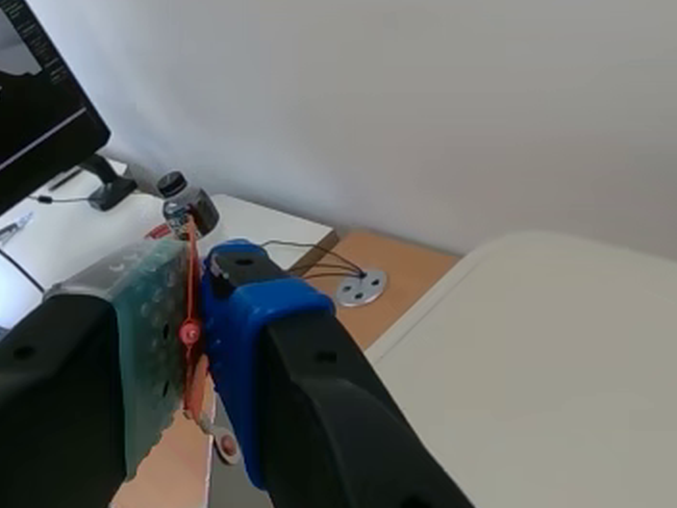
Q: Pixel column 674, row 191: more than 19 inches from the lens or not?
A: yes
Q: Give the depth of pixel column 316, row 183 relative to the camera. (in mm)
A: roughly 1184 millimetres
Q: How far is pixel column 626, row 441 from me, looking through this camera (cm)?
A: roughly 45.7 centimetres
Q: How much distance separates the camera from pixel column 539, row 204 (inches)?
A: roughly 33.1 inches
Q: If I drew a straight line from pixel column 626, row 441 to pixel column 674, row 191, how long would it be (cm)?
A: roughly 32.2 centimetres
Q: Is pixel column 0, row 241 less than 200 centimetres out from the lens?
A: yes
